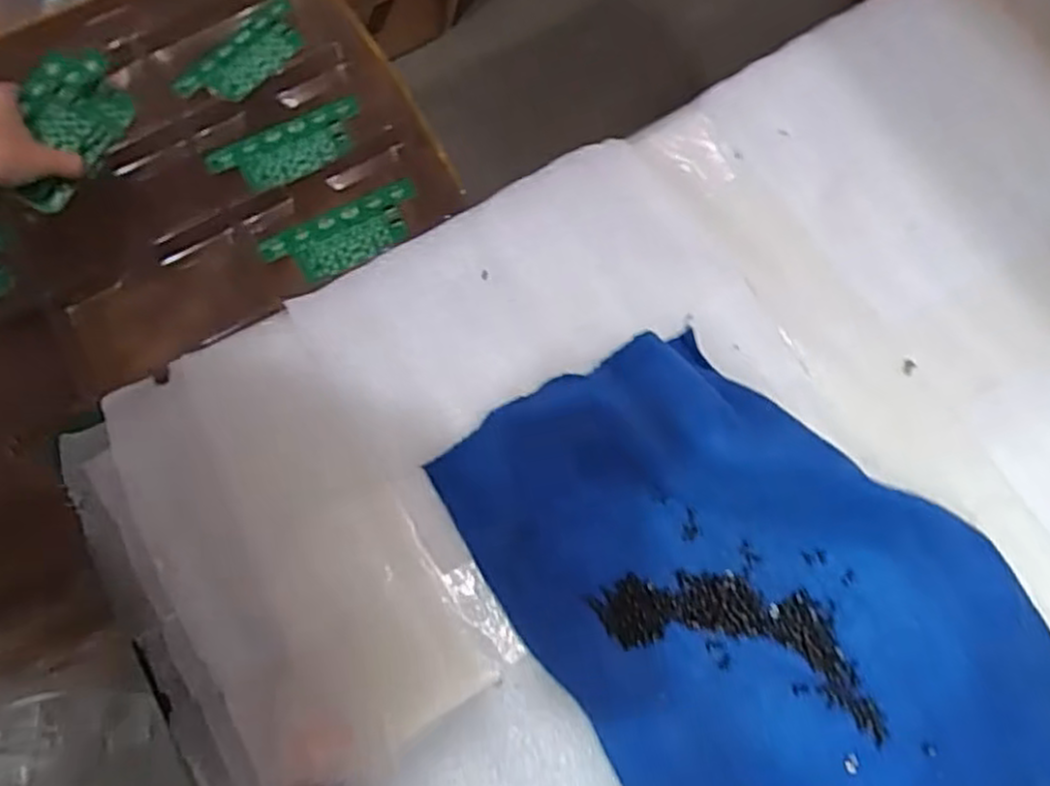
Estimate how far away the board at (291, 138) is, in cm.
65.9
